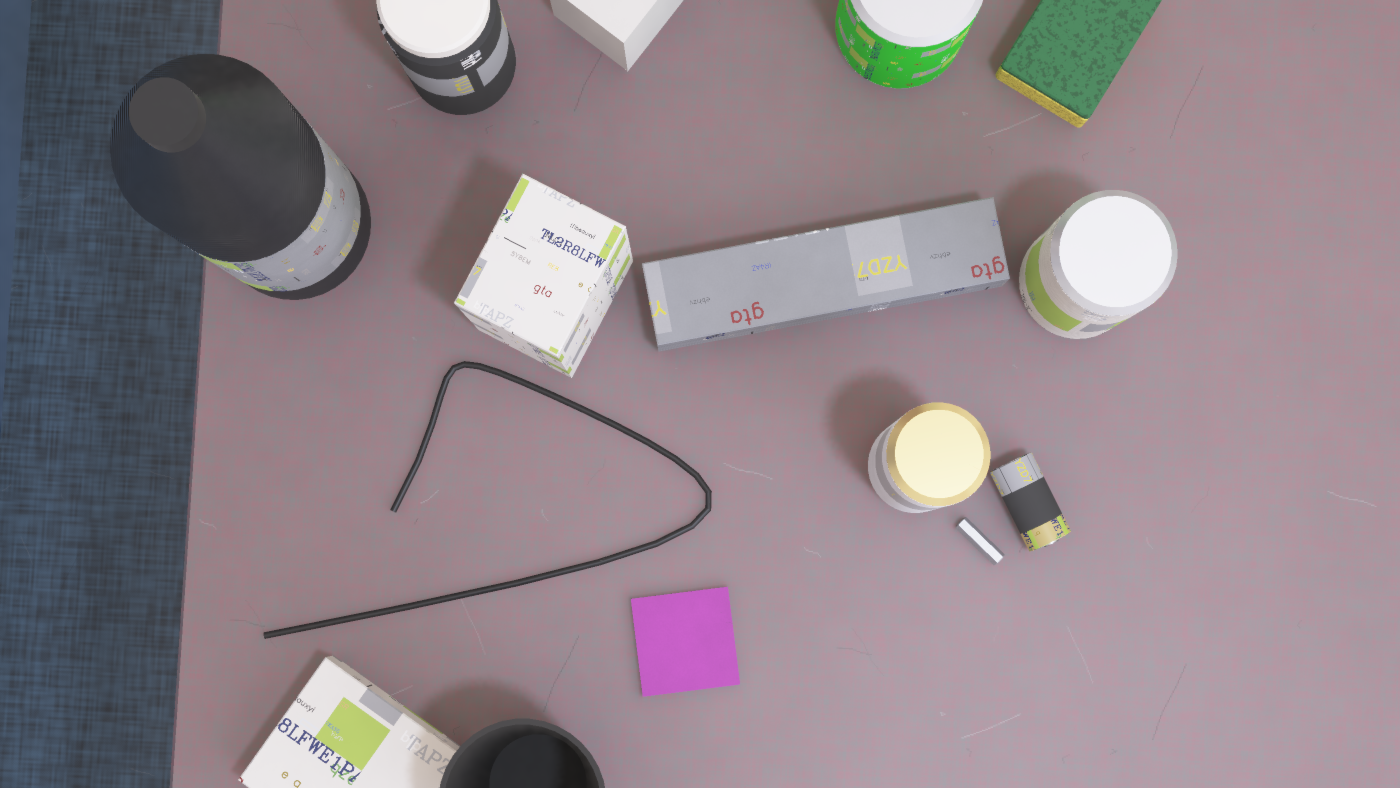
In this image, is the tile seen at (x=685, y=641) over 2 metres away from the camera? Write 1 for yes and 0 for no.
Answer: 0
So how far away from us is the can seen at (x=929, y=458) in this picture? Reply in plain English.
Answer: Looks like 1.13 metres.
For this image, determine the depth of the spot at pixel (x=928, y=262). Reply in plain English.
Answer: Maybe 1.23 metres.
